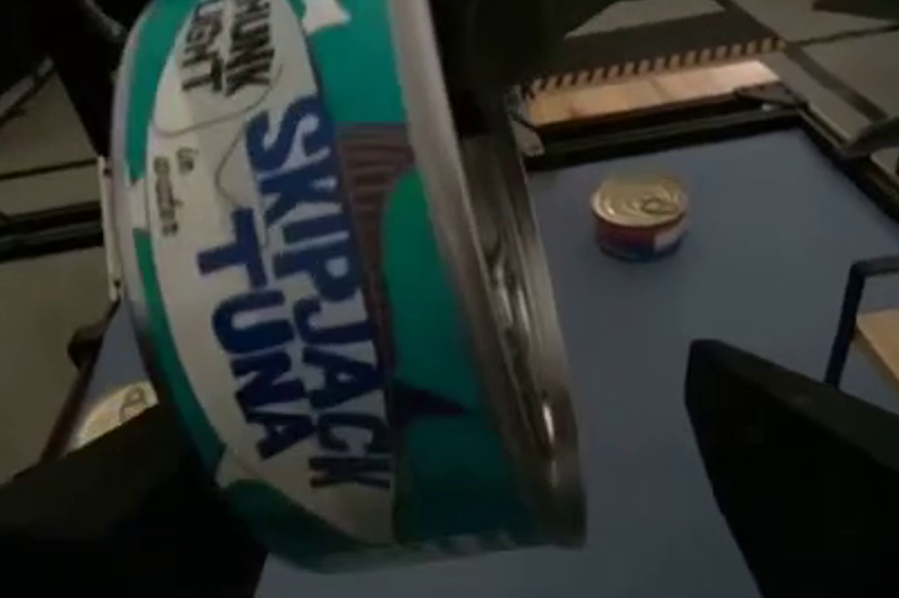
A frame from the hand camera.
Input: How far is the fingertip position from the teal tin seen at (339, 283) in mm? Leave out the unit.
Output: 53
